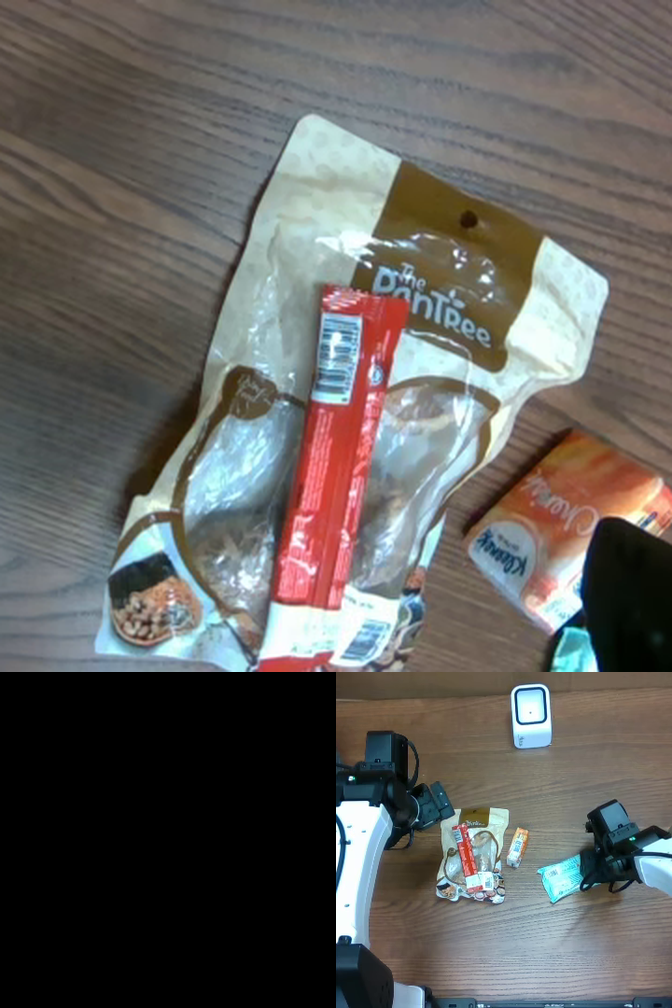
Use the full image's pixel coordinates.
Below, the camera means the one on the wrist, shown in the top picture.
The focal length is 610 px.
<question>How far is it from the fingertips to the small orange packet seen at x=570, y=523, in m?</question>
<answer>Roughly 0.201 m.</answer>
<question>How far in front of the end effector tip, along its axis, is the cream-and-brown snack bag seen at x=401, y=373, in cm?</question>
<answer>Roughly 13.3 cm.</answer>
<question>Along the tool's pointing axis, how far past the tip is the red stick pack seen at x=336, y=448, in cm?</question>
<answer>Roughly 11.5 cm.</answer>
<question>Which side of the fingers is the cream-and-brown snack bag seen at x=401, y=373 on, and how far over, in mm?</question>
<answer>Right by 57 mm.</answer>
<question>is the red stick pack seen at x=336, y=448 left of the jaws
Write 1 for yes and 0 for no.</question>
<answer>0</answer>
